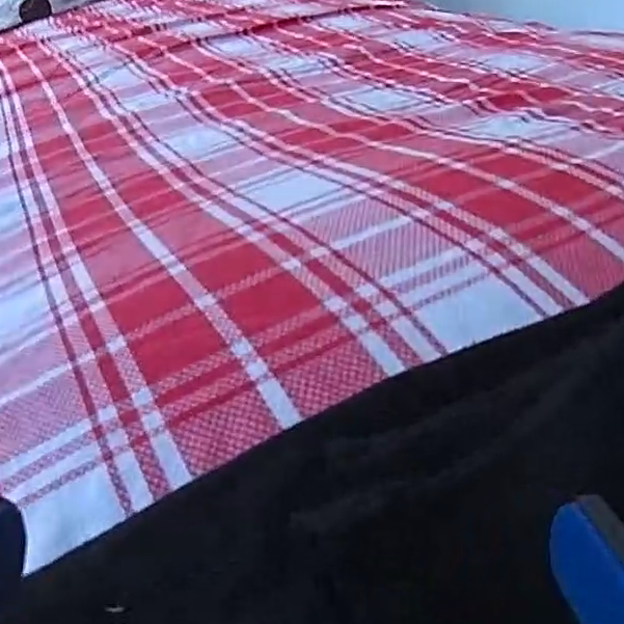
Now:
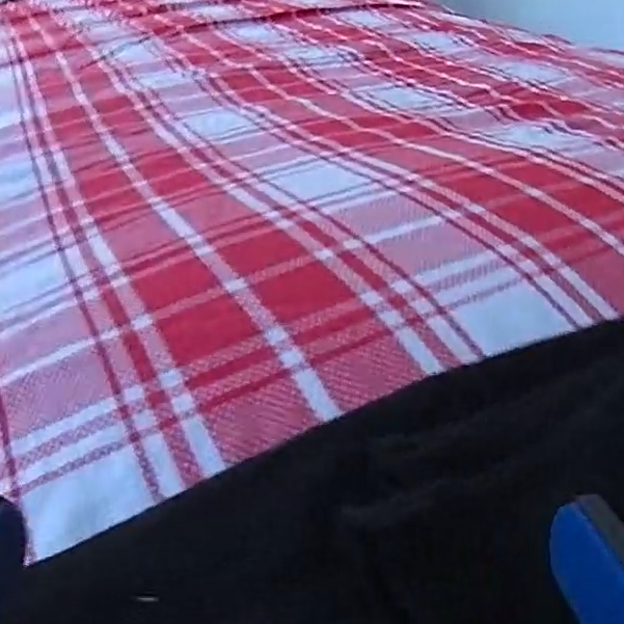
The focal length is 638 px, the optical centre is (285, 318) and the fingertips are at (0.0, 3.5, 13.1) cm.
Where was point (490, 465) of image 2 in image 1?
[448, 464]
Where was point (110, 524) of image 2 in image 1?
[84, 540]
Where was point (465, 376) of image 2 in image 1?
[427, 374]
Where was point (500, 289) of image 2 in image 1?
[468, 284]
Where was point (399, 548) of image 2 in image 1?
[355, 551]
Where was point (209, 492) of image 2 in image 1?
[174, 504]
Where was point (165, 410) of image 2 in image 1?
[136, 428]
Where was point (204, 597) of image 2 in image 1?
[171, 606]
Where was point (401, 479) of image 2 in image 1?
[354, 481]
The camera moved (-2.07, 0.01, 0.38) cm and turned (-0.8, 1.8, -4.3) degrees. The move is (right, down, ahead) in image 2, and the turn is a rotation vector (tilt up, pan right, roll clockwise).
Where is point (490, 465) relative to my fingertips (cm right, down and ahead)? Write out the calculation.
Match in image 1: (448, 464)
Lens distortion: noticeable, but triangulation still works here
Corrected for the turn = (448, 464) rotated by (0.8, -1.8, 4.3) degrees = (415, 465)
Parallax in x = 415 - 490 = -75 px
Pixels from centre = 415 - 285 = 130 px
Depth = (focal length * move right - pixels from centre * move ahead) / parallax = (638 * (-2.07) - 130 * 0.38) / (-75) = (-1320.66 - 49.4) / (-75) = -1370.06 / (-75) = 18.3 cm
Right of the camera: about 6.2 cm
Down from the camera: about 4.4 cm
Offset = (right, down, depth) - fingertips = (6.2, 4.4, 18.3) - (0.0, 3.5, 13.1) = (6.2, 0.9, 5.2) cm
If I closed now, would that point be between the fingertips? no
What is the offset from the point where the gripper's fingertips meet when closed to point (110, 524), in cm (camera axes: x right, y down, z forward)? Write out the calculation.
Match in image 1: (84, 540)
Lens distortion: too large to triangulate
Depth by eye: about 17.9 cm
Right of the camera: about -5.3 cm
Down from the camera: about 6.2 cm
Offset = (right, down, depth) - fingertips = (-5.3, 6.2, 17.9) - (0.0, 3.5, 13.1) = (-5.3, 2.7, 4.8) cm
If I closed now, would that point be between the fingertips? no
